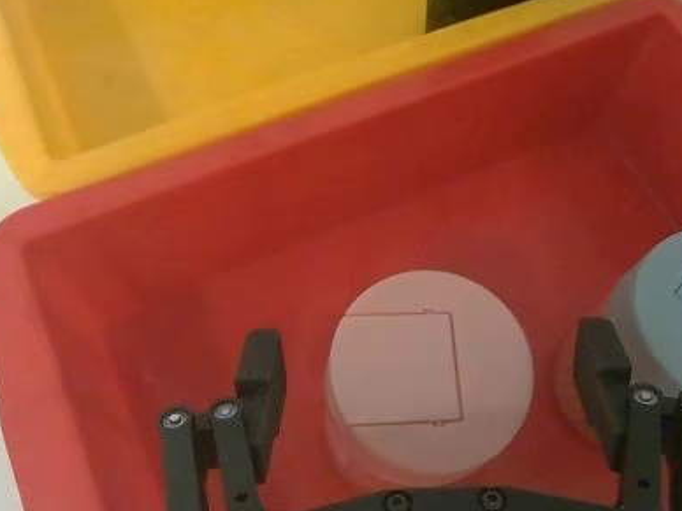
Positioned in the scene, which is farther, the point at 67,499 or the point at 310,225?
the point at 310,225

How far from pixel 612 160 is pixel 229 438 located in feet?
0.653

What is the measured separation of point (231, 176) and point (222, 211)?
0.017 metres

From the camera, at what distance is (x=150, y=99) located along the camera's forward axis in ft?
0.952

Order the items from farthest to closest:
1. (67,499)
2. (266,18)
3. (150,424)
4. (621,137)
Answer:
(266,18) → (621,137) → (150,424) → (67,499)

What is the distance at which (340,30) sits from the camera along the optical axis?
1.001 ft

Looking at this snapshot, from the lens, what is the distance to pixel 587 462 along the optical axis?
22.8 cm

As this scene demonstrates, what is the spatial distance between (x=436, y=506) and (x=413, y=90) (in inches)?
5.27

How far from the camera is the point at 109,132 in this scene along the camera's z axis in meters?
0.284

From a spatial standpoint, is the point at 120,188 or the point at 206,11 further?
the point at 206,11

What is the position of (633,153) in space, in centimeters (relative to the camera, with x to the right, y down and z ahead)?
(11.8, -4.1, 26.7)

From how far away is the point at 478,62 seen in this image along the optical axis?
21.7 cm

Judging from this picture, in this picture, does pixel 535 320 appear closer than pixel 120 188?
No

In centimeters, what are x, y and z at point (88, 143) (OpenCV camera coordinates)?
(-10.0, -4.5, 28.3)

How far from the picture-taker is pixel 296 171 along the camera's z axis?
21.8 cm

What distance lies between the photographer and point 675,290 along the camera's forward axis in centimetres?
17.0

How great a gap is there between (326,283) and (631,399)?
12.8cm

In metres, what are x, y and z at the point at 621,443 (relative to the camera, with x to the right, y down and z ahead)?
(0.059, 0.040, 0.142)

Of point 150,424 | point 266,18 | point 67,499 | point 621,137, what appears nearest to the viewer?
point 67,499

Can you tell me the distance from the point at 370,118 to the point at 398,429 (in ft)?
0.316

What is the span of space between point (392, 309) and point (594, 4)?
0.138 m

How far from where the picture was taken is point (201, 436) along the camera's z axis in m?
0.153

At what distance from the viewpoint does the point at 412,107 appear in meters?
0.214
